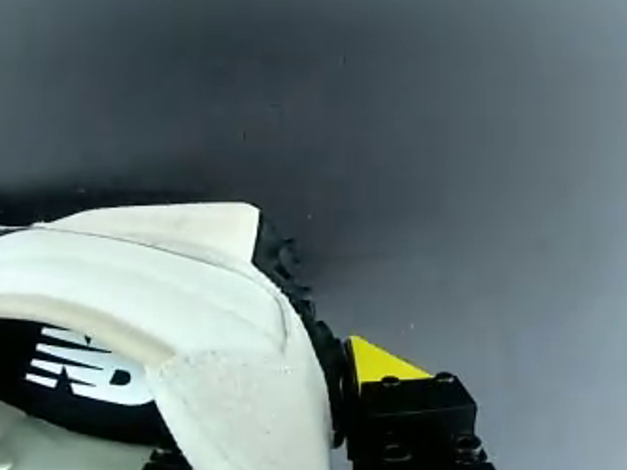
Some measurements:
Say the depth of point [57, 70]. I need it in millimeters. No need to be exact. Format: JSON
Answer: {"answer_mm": 144}
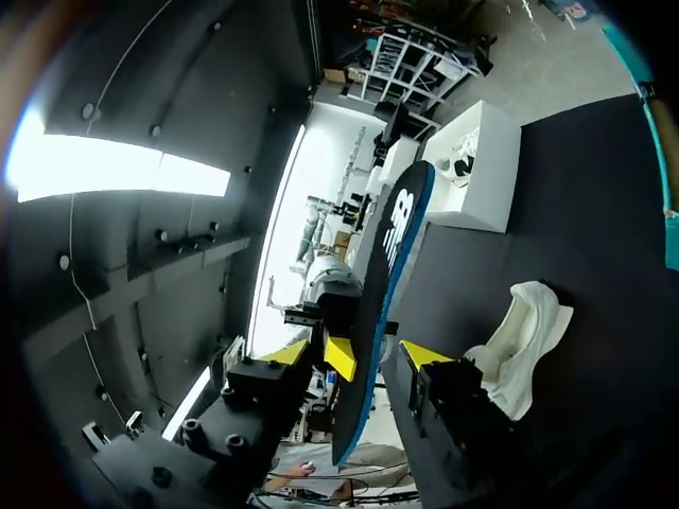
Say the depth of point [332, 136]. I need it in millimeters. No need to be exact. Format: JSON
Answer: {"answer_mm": 4331}
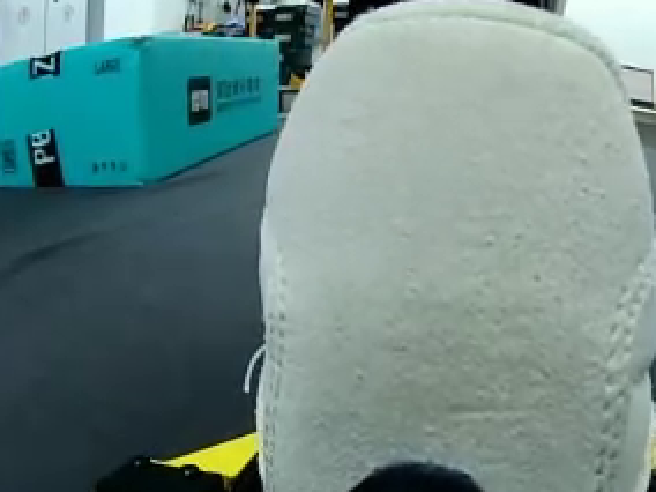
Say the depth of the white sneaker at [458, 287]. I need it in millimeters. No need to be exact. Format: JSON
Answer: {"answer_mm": 58}
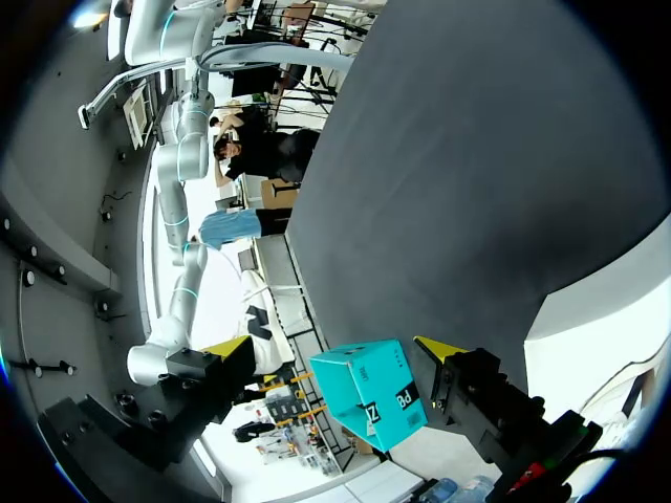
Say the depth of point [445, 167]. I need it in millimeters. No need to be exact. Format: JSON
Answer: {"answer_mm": 325}
